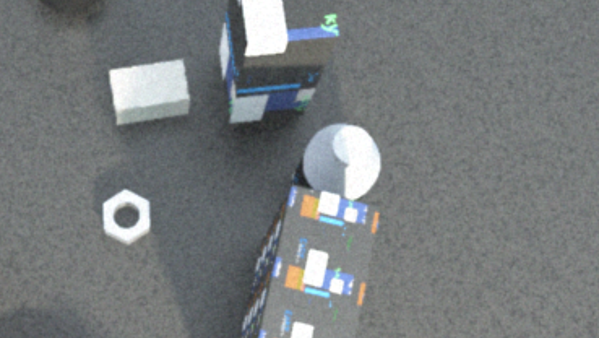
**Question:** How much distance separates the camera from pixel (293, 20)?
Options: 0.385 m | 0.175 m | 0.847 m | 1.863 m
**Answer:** 0.847 m

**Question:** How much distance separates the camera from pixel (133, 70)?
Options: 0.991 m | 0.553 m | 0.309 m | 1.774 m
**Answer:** 0.991 m

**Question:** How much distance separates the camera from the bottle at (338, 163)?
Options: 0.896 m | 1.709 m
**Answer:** 0.896 m

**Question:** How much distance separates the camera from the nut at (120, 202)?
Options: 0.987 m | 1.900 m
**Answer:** 0.987 m

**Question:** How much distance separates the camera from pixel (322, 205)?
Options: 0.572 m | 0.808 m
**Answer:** 0.808 m

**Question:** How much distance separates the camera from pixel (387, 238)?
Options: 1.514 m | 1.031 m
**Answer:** 1.031 m

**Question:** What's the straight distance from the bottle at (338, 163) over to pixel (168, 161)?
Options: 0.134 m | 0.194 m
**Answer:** 0.194 m

